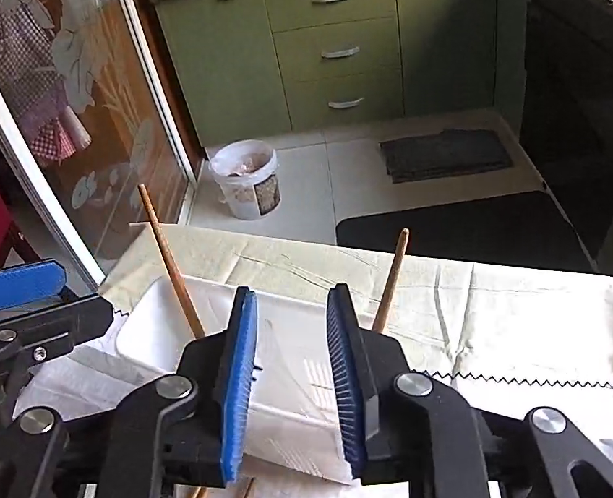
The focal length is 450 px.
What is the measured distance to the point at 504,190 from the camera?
1.484m

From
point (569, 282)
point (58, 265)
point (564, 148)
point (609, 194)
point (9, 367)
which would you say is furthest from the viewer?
point (564, 148)

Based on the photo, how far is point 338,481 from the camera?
0.298 m

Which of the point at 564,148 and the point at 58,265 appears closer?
the point at 58,265

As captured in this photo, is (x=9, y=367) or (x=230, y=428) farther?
(x=9, y=367)

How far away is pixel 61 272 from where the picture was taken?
189mm

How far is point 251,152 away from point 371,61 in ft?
1.885

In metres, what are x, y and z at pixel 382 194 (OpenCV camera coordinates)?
(0.277, -0.193, 1.593)

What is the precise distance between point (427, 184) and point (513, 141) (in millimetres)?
431

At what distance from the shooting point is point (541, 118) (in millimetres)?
1299

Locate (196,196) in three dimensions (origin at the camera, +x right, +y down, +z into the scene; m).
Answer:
(-0.445, -0.207, 1.758)

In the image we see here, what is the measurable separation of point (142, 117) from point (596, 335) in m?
1.377

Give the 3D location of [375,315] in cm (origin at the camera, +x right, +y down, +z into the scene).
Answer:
(6.3, 6.1, 40.1)

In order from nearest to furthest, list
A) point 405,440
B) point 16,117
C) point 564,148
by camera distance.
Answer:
point 405,440 → point 16,117 → point 564,148

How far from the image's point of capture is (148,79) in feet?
4.591

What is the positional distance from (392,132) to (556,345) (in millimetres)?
1581

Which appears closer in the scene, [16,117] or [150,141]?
[16,117]

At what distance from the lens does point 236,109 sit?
5.655 feet

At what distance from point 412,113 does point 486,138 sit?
327 mm

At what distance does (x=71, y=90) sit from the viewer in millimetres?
919

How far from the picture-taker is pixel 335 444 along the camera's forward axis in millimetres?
204

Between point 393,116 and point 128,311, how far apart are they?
1.548 meters

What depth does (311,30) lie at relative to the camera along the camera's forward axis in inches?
57.95
